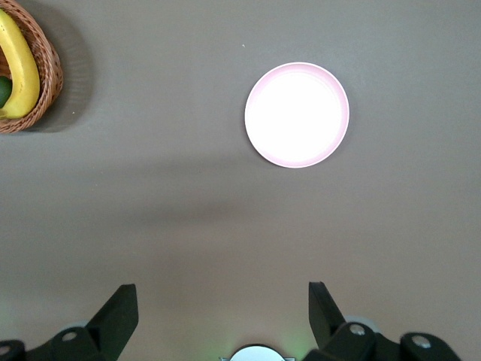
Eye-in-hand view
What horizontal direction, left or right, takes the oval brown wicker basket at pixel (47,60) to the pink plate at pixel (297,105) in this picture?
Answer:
right
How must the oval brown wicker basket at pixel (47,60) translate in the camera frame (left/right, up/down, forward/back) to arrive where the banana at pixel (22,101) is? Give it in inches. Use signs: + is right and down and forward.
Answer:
(-2.4, 2.6, 0.9)
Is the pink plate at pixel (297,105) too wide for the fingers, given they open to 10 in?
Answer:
No.
